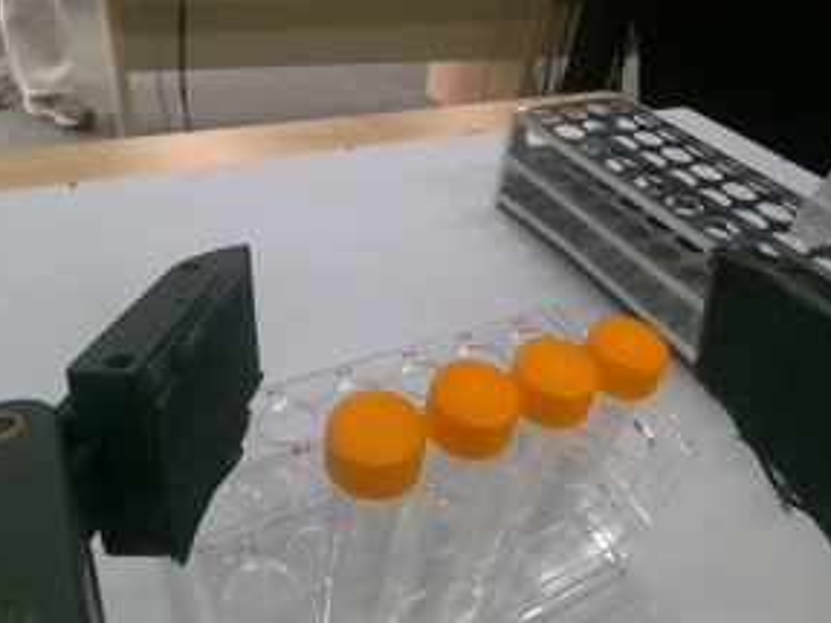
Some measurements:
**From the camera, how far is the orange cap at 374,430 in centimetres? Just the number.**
12.6

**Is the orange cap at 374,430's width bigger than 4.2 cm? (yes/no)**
no

